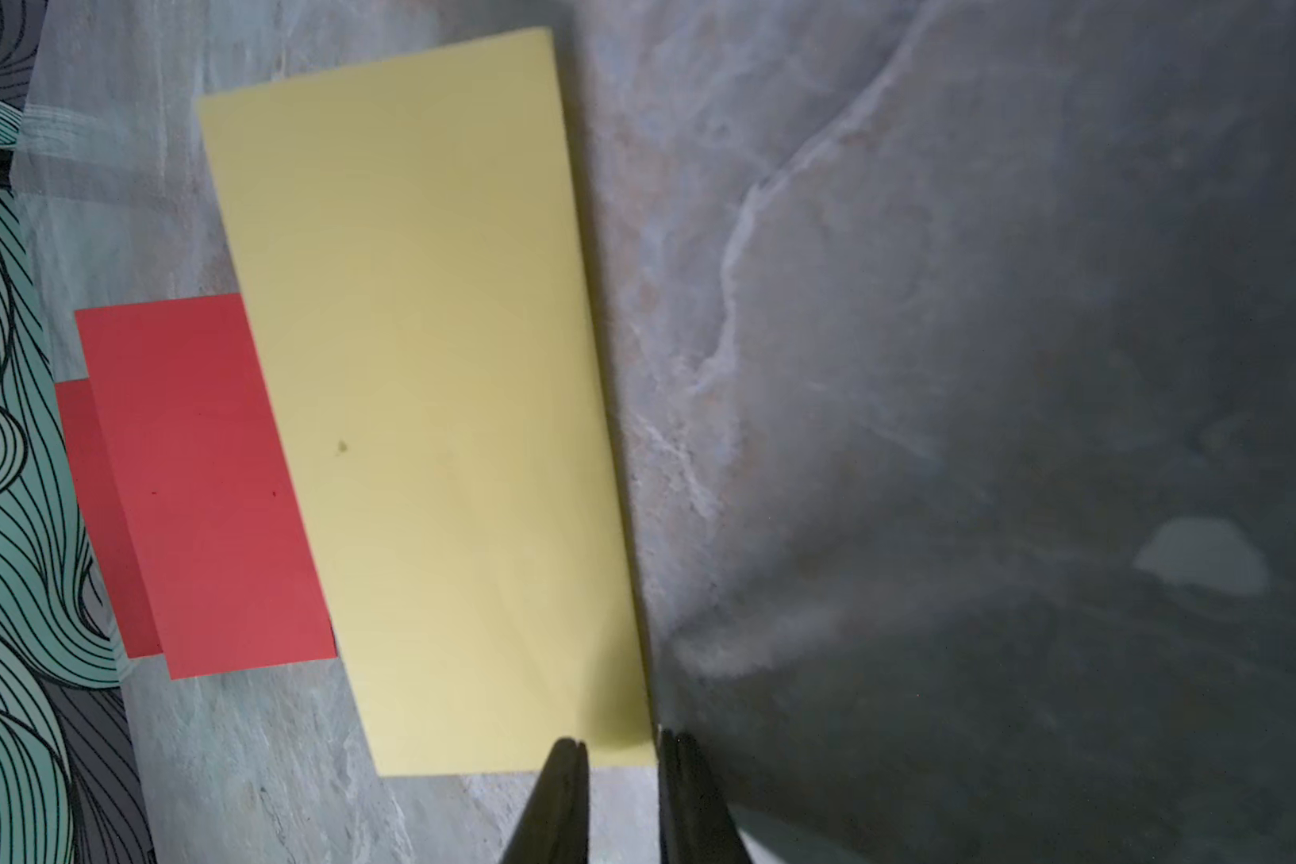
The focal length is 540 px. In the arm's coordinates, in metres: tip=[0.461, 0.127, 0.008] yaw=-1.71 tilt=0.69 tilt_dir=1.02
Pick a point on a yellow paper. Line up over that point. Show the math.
Yellow paper: pixel (390, 173)
Where the gripper would land: (631, 759)
Offset right in the image ~ -0.036 m
Offset up in the image ~ 0.095 m
Image right, in the arm's axes = (cos(yaw), sin(yaw)) = (cos(-1.71), sin(-1.71)) = (-0.139, -0.990)
Image up, in the arm's axes = (-sin(yaw), cos(yaw)) = (0.990, -0.139)
Move = offset right * image right + offset up * image up = -0.036 * (-0.139, -0.990) + 0.095 * (0.990, -0.139) = (0.099, 0.022) m
Target = tip + move = (0.461, 0.127) + (0.099, 0.022) = (0.560, 0.149) m
Distance to move = sqrt(0.099**2 + 0.022**2) = 0.101 m
Lined up before moving (within 0.02 m)? 0.101 >= 0.02, so no
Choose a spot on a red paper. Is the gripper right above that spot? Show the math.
Red paper: pixel (183, 408)
Where the gripper would land: (631, 759)
Offset right in the image ~ -0.171 m
Offset up in the image ~ 0.051 m
Image right, in the arm's axes = (cos(yaw), sin(yaw)) = (cos(-1.71), sin(-1.71)) = (-0.139, -0.990)
Image up, in the arm's axes = (-sin(yaw), cos(yaw)) = (0.990, -0.139)
Move = offset right * image right + offset up * image up = -0.171 * (-0.139, -0.990) + 0.051 * (0.990, -0.139) = (0.074, 0.162) m
Target = tip + move = (0.461, 0.127) + (0.074, 0.162) = (0.535, 0.289) m
Distance to move = sqrt(0.074**2 + 0.162**2) = 0.178 m
Lined up (within 0.02 m)? 0.178 >= 0.02, so no
